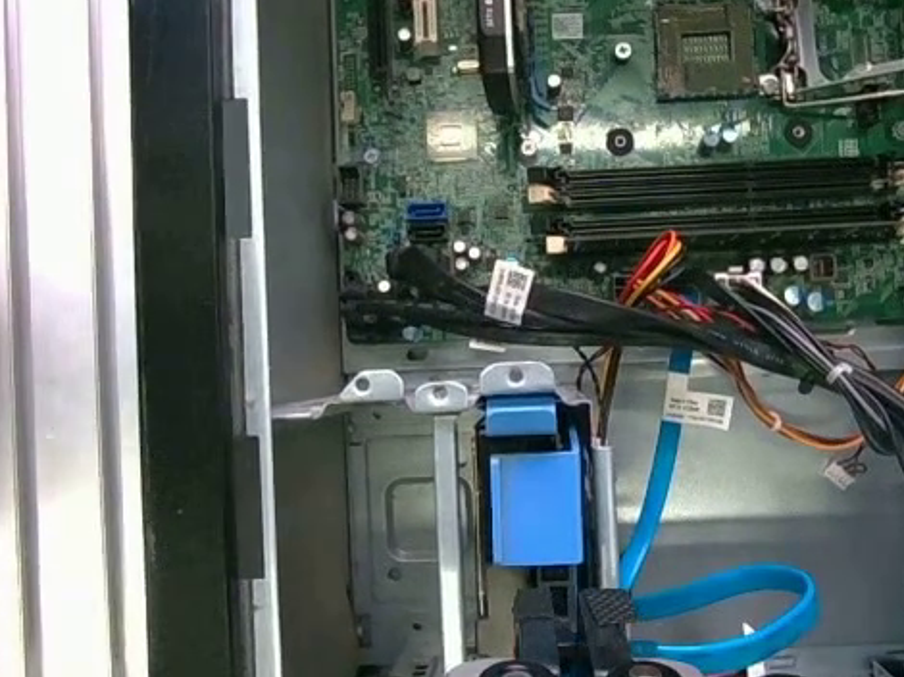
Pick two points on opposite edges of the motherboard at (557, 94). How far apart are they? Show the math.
Physical size: about 23.1 cm
Edges: (337, 94), (903, 94)
Size in the image = 903 - 337 = 566 px
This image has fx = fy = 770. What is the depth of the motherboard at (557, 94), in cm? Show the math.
Distance from the camera = focal length * physical size / size in the image = 770 * 23.1 / 566 = 31.4 cm
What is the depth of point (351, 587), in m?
0.328
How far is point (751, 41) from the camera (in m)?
0.320
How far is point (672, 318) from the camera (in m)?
0.267
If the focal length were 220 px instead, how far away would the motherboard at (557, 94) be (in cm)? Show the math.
Distance from the camera = focal length * physical size / size in the image = 220 * 23.1 / 566 = 9.0 cm
